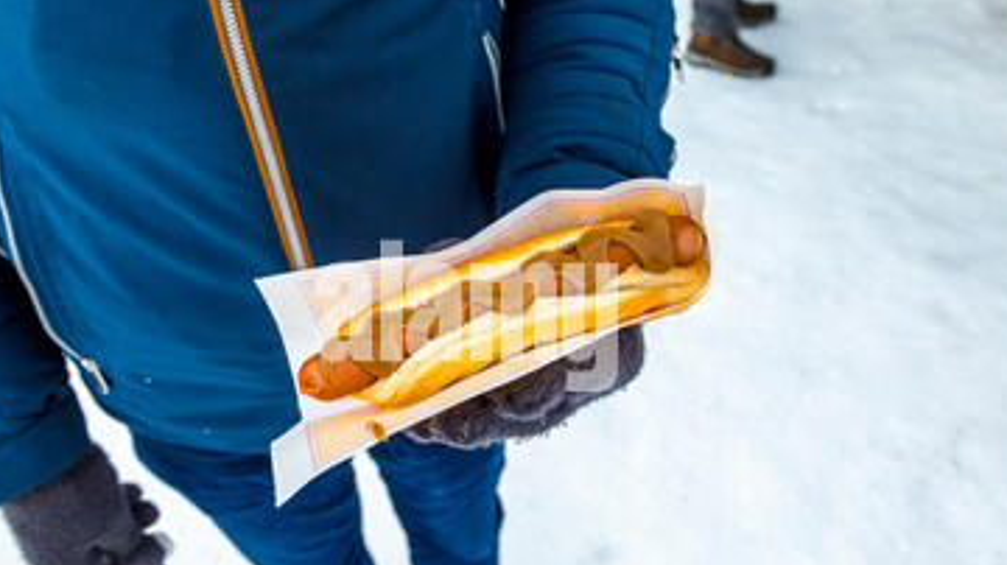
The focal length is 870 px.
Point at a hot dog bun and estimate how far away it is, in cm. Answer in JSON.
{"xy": [513, 323], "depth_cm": 40.5}
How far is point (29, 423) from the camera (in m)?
0.568
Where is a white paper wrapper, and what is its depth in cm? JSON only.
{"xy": [393, 275], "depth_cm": 42.2}
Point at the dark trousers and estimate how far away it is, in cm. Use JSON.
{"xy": [337, 538], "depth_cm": 70.9}
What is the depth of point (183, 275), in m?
0.493
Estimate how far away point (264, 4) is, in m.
0.411
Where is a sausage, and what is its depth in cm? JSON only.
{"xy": [359, 378], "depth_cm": 43.4}
